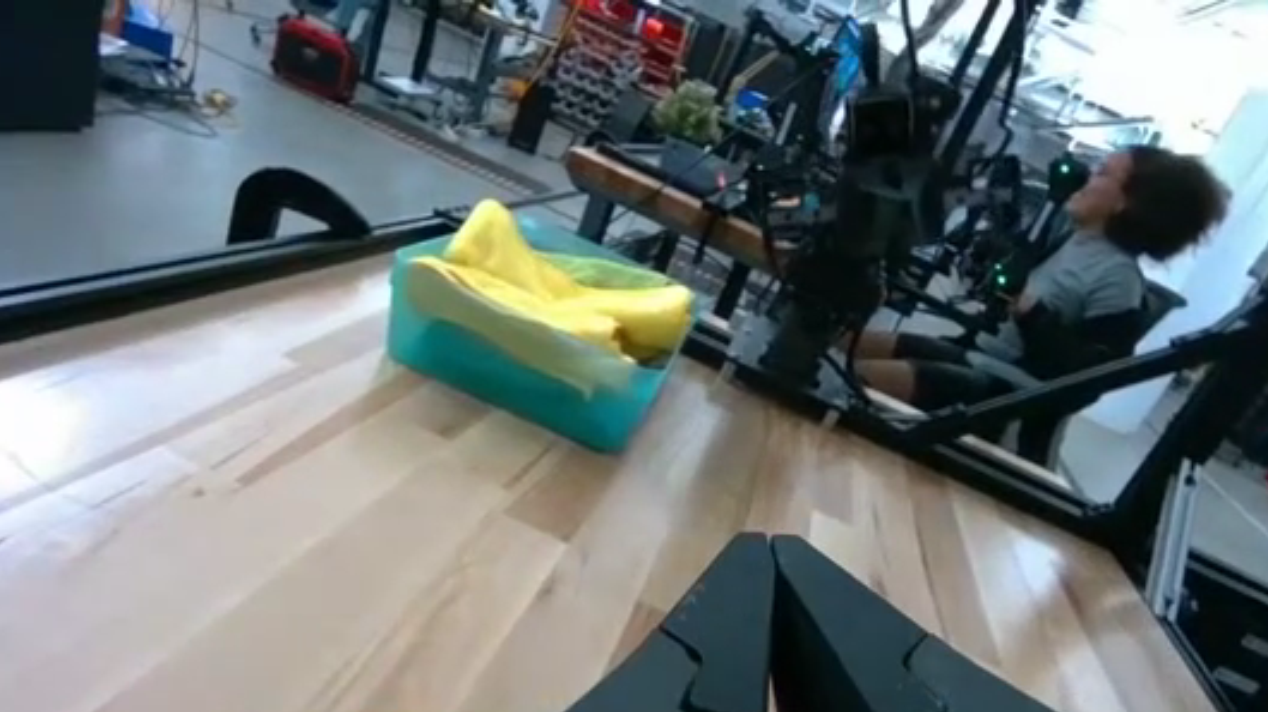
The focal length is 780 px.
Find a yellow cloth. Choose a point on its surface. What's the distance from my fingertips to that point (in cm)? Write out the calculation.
Where the fingertips would meet: at (782, 575), depth ≈ 11.0 cm
Yellow cloth: at (521, 296), depth ≈ 52.9 cm
Ahead = object depth - fingertip depth = 52.9 - 11.0 = 41.9 cm
Right of the fingertips ≈ -13.9 cm
Down from the fingertips ≈ -11.7 cm
Distance = √(ahead² + right² + down²) = √(41.9² + (-13.9)² + (-11.7)²) = 45.7 cm
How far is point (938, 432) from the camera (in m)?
0.745
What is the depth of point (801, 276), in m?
0.711
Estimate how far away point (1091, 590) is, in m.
0.643
